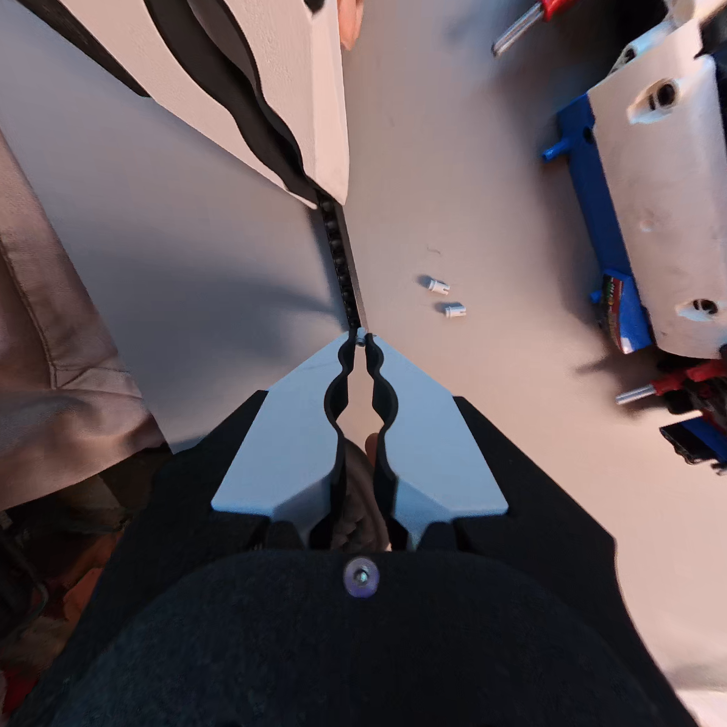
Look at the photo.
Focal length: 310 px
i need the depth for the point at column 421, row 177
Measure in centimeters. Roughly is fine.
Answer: 13 centimeters
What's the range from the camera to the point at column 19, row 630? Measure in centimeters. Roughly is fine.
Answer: 137 centimeters
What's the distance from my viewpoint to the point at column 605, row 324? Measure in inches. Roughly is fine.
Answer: 5 inches
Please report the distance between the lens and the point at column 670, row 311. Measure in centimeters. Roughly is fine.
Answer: 11 centimeters
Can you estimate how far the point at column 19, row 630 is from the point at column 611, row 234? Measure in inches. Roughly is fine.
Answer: 95 inches
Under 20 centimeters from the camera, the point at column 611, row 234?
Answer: yes
